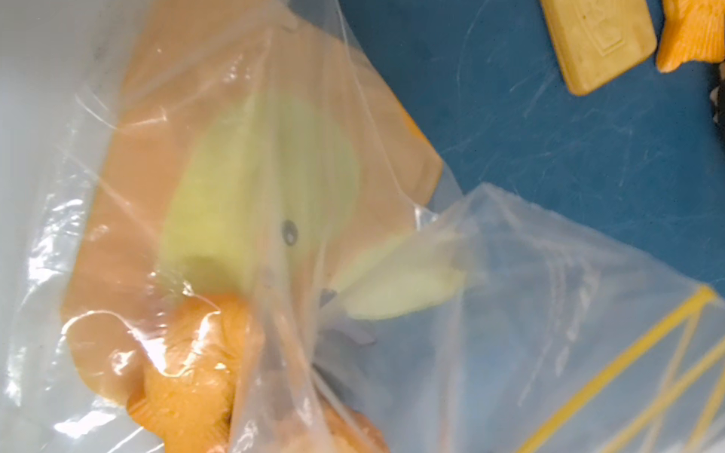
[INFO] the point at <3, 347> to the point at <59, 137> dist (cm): 6.1
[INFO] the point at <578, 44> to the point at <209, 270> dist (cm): 13.6
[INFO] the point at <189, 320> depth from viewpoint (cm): 15.0
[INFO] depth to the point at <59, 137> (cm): 16.5
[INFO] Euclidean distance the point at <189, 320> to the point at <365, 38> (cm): 9.5
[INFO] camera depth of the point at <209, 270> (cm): 15.2
